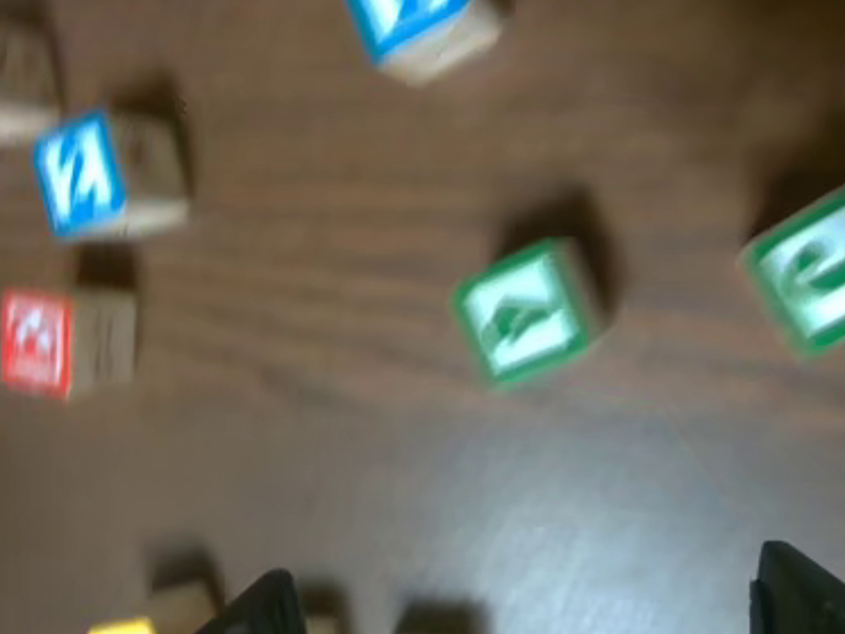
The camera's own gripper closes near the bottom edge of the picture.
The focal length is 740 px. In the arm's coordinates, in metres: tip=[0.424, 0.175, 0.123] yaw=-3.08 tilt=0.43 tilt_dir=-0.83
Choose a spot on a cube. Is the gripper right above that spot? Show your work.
Cube: pixel (428, 17)
Spot straight below the gripper: (632, 429)
Gap right in the picture ≈ -0.050 m
Gap up in the picture ≈ 0.110 m
Picture right, in the arm's axes = (cos(yaw), sin(yaw)) = (cos(-3.08), sin(-3.08)) = (-0.998, -0.062)
Picture up, in the arm's axes = (-sin(yaw), cos(yaw)) = (0.062, -0.998)
Move = gap right × picture right + gap up × picture up = -0.050 × (-0.998, -0.062) + 0.110 × (0.062, -0.998) = (0.057, -0.107) m
Goal = tip + move = (0.424, 0.175) + (0.057, -0.107) = (0.481, 0.068) m
Length of the move = √(0.057² + (-0.107)²) = 0.121 m
Lined up (within 0.02 m)? 0.121 ≥ 0.02, so no
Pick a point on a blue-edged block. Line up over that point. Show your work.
Blue-edged block: pixel (103, 160)
Spot straight below the gripper: (632, 429)
Gap right in the picture ≈ -0.157 m
Gap up in the picture ≈ 0.079 m
Picture right, in the arm's axes = (cos(yaw), sin(yaw)) = (cos(-3.08), sin(-3.08)) = (-0.998, -0.062)
Picture up, in the arm's axes = (-sin(yaw), cos(yaw)) = (0.062, -0.998)
Move = gap right × picture right + gap up × picture up = -0.157 × (-0.998, -0.062) + 0.079 × (0.062, -0.998) = (0.162, -0.069) m
Goal = tip + move = (0.424, 0.175) + (0.162, -0.069) = (0.586, 0.106) m
Length of the move = √(0.162² + (-0.069)²) = 0.176 m
Lined up before the move (within 0.02 m)? 0.176 ≥ 0.02, so no
